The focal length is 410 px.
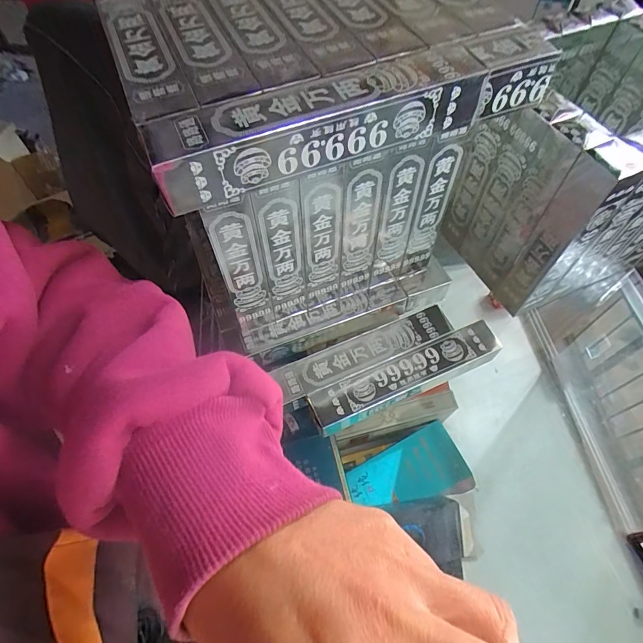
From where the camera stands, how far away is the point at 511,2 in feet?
3.908

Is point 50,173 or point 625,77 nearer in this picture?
point 625,77

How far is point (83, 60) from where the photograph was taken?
71.8cm

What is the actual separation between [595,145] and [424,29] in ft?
0.604

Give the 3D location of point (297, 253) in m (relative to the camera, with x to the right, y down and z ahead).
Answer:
(-0.024, -0.067, 0.401)

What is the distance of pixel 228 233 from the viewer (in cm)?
34.8

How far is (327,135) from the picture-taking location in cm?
27.0

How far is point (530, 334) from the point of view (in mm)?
761

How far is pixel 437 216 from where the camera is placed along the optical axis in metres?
0.444

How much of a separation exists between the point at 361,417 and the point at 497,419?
349mm

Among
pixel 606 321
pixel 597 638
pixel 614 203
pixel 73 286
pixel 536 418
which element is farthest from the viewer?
pixel 606 321

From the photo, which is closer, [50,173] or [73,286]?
[73,286]

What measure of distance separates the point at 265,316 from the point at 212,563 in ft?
1.162

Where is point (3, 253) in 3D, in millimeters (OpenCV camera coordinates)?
(-169, -36, 217)

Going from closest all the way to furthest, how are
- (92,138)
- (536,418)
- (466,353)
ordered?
(466,353)
(536,418)
(92,138)

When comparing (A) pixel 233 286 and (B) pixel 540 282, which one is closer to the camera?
(A) pixel 233 286

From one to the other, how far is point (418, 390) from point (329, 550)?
0.333 metres

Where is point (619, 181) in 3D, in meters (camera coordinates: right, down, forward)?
(0.252, -0.118, 0.344)

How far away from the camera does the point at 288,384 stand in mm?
450

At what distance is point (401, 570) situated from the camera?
0.144 m

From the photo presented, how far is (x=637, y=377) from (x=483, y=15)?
2.280m

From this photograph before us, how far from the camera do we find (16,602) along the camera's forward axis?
0.557ft

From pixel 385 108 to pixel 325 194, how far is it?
9.7 centimetres
